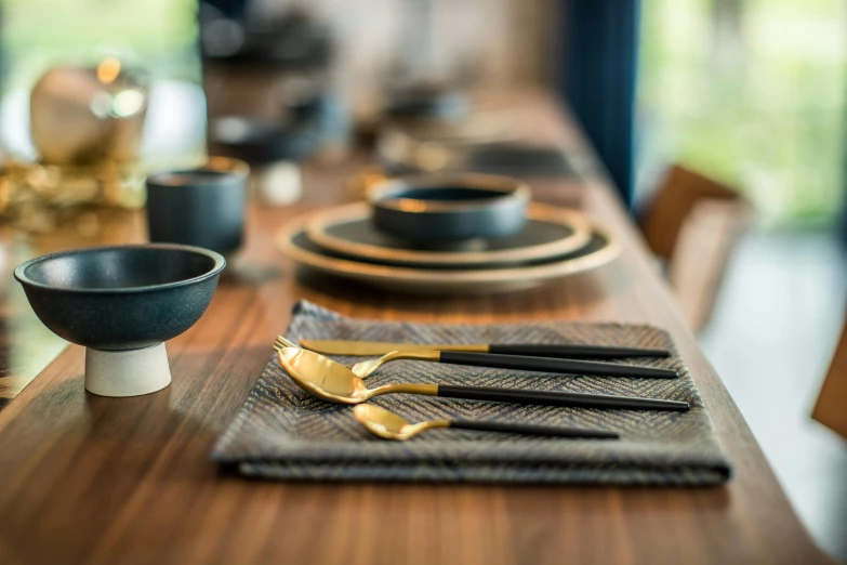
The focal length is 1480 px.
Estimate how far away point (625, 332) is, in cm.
94.0
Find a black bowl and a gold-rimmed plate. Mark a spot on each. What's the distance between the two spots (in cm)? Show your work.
Black bowl: pixel (121, 292), depth ≈ 80.7 cm
Gold-rimmed plate: pixel (448, 273), depth ≈ 106.4 cm
Offset in the image plane ≈ 18.3 cm
Depth offset = 106.4 - 80.7 = 25.7 cm
Total distance = sqrt(offset in the image plane^2 + depth offset^2) = sqrt(18.3^2 + 25.7^2) = 31.5 cm
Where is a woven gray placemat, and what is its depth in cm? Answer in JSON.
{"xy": [454, 454], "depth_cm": 75.1}
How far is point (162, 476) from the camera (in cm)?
76.1
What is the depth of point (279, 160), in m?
1.510
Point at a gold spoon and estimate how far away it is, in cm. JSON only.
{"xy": [358, 393], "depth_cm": 83.0}
